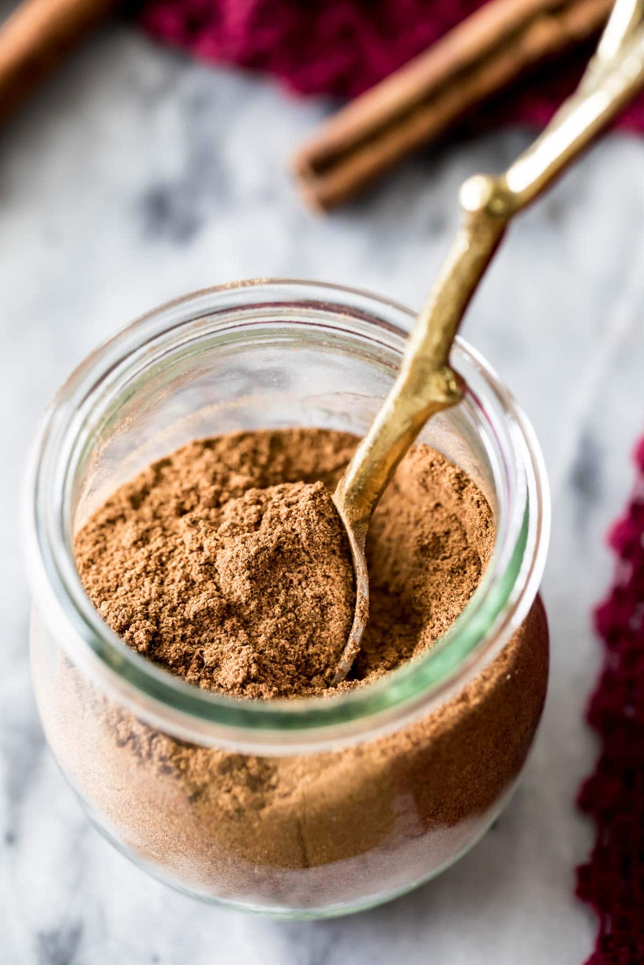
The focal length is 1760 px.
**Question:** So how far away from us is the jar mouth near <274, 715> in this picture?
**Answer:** 20.3 cm.

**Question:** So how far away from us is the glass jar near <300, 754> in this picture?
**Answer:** 21.0 cm.

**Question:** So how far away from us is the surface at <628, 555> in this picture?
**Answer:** 28.8 cm.

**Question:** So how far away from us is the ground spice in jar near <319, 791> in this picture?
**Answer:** 21.6 cm.

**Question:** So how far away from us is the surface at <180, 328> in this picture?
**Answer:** 23.9 cm.

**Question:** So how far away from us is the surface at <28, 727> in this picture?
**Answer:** 28.0 cm.

